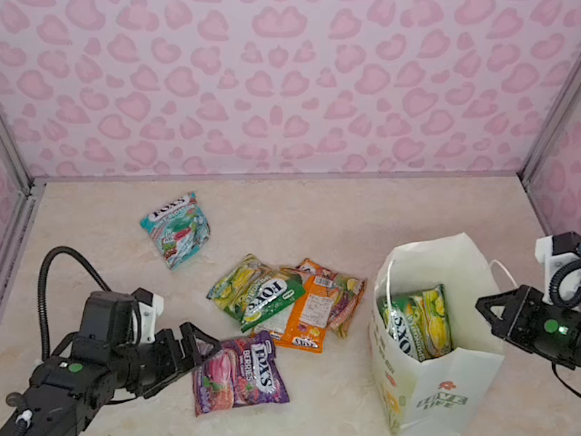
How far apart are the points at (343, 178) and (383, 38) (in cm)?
34.2
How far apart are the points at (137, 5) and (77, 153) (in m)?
0.391
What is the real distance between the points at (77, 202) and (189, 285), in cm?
34.8
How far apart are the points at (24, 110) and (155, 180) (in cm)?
31.8
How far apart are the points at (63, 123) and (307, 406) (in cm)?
76.9
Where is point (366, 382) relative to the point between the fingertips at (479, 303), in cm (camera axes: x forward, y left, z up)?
21.5, 10.3, -17.1
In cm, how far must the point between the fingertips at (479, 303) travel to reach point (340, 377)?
31.4
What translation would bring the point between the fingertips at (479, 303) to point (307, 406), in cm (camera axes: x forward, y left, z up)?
19.4, 20.7, -20.3
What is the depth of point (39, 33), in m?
0.984
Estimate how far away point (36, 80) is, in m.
1.060
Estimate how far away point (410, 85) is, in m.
1.085
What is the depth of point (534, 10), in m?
0.969
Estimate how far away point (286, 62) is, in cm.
104.3
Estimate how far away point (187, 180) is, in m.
1.244
